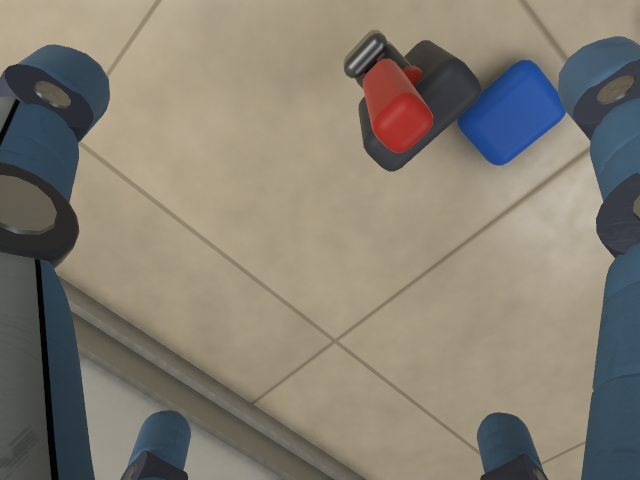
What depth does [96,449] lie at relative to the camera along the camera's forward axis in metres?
0.748

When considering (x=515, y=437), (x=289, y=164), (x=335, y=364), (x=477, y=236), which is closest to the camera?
(x=515, y=437)

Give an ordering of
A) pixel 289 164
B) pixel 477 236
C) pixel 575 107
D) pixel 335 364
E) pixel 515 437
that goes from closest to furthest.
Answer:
pixel 575 107 → pixel 515 437 → pixel 289 164 → pixel 477 236 → pixel 335 364

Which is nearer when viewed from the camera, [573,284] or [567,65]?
[567,65]

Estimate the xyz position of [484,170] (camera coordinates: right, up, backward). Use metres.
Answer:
(0.262, 0.111, -0.727)

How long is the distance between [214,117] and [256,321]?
40.0 centimetres

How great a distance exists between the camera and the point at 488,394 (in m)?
0.968

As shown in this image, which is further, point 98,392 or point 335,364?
point 335,364

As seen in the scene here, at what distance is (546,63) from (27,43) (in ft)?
2.443

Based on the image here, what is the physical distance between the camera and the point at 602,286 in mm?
825

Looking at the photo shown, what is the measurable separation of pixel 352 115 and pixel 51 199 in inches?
25.89

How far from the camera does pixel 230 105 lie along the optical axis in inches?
27.29

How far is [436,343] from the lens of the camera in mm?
905

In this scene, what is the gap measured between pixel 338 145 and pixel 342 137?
14mm

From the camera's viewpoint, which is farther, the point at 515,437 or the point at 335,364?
the point at 335,364

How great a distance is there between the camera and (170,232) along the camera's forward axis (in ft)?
2.643

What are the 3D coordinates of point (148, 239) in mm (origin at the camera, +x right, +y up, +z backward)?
(-306, 1, -814)

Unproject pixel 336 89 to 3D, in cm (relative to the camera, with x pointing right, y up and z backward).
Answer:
(2.4, 22.2, -67.6)

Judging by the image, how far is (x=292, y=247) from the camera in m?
0.811

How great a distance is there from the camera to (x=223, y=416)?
3.136 ft

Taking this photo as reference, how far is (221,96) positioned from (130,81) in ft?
0.447

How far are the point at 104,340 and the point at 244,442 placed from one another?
352 millimetres

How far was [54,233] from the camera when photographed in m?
0.064
